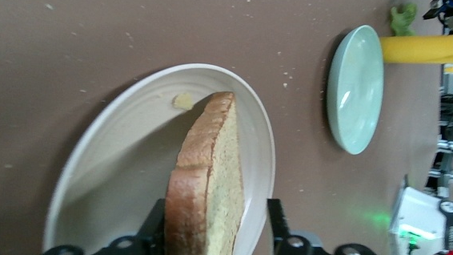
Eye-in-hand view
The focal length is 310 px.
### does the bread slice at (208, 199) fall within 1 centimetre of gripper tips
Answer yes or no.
no

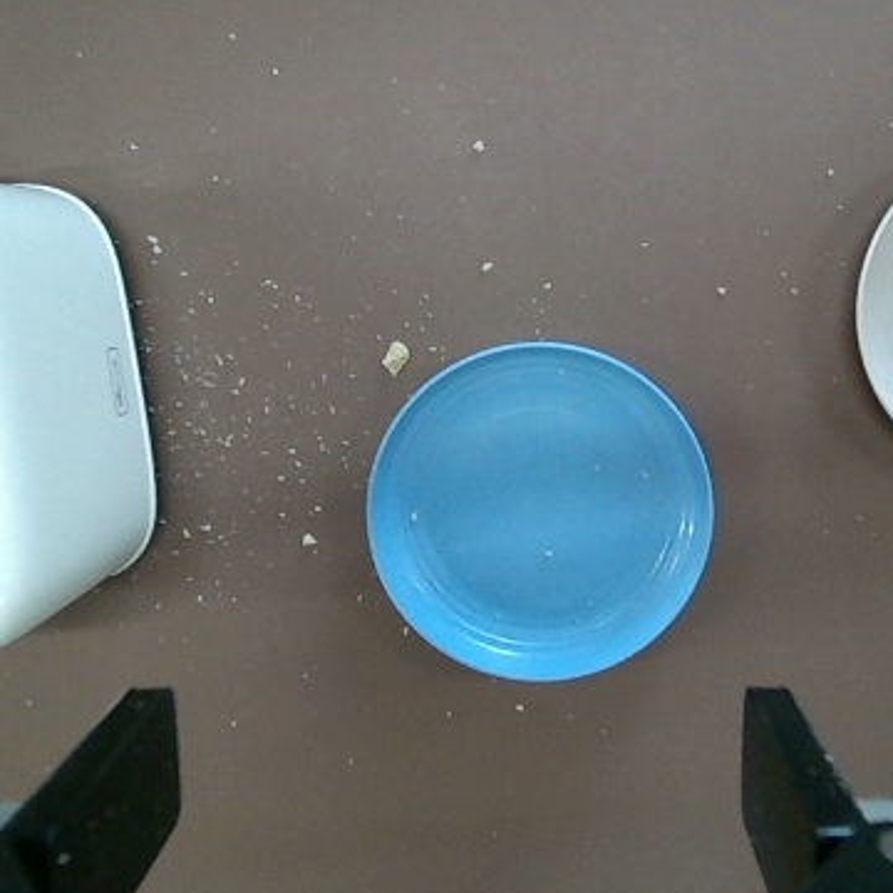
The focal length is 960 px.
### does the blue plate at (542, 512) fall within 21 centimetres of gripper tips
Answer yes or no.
no

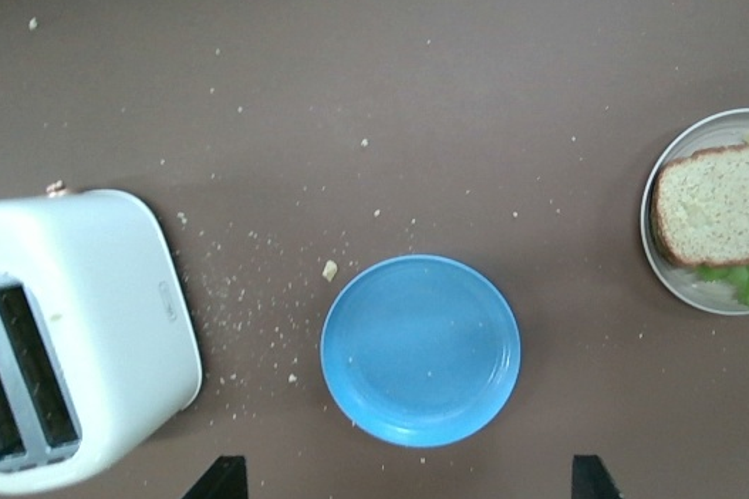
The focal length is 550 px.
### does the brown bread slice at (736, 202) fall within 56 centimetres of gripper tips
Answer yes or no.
yes

